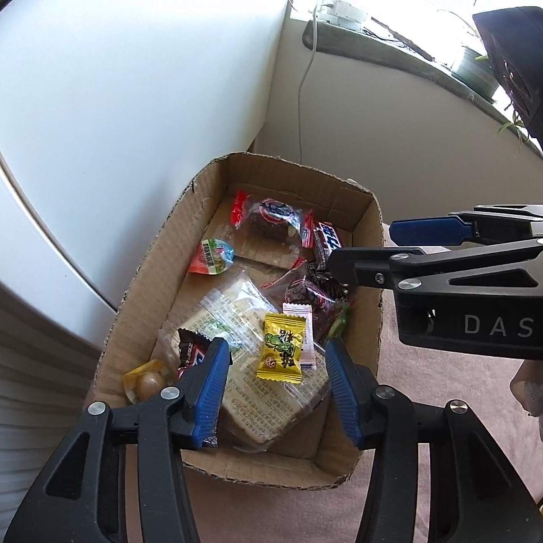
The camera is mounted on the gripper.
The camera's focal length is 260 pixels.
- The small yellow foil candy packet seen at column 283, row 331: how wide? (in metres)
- About 0.025 metres.
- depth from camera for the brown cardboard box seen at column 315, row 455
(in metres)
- Approximately 0.173 metres.
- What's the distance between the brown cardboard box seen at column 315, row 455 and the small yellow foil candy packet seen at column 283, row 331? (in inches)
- About 4.4 inches.
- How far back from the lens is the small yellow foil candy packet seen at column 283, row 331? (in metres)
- Somewhere near 0.170 metres.
